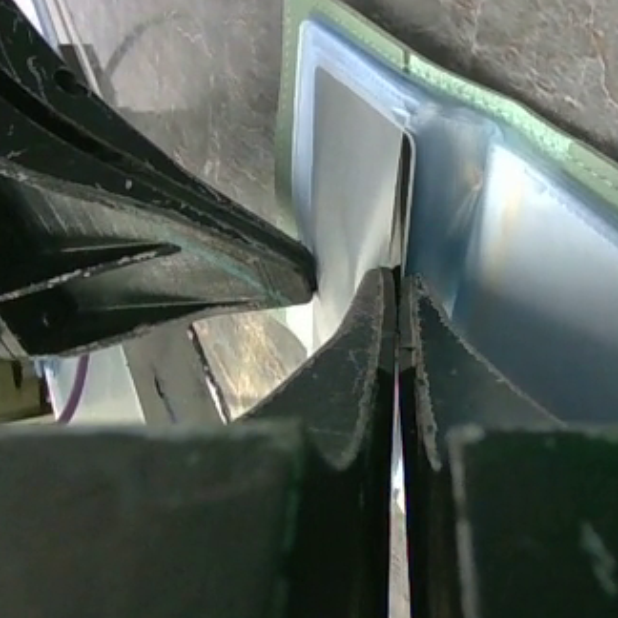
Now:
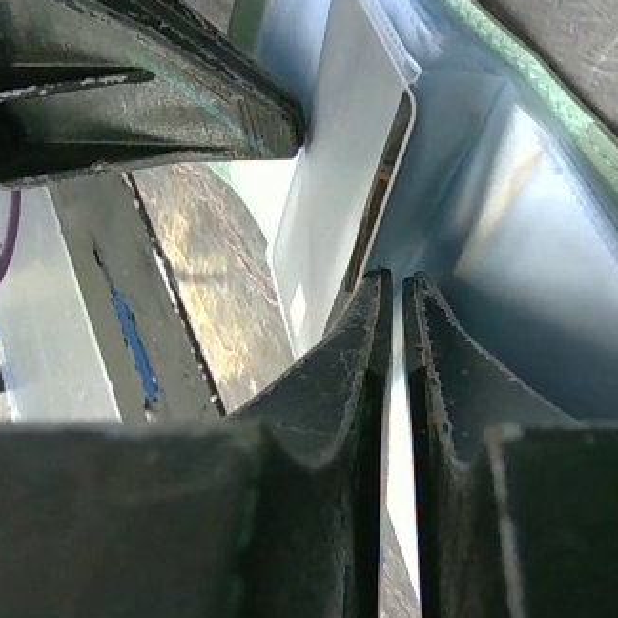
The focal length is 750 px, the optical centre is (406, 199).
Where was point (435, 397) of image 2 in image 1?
on the gripper
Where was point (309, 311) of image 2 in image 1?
hidden
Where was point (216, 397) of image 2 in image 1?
hidden
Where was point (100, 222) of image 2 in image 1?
[160, 354]
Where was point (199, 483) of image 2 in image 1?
on the gripper
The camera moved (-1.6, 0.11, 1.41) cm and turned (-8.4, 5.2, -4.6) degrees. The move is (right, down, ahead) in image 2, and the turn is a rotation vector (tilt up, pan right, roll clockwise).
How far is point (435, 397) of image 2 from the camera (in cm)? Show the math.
In image 1: it moves with the camera, so can't triangulate
Estimated depth: about 8.5 cm
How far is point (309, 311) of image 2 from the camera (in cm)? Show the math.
In image 1: hidden, so can't triangulate
Estimated depth: about 18.0 cm
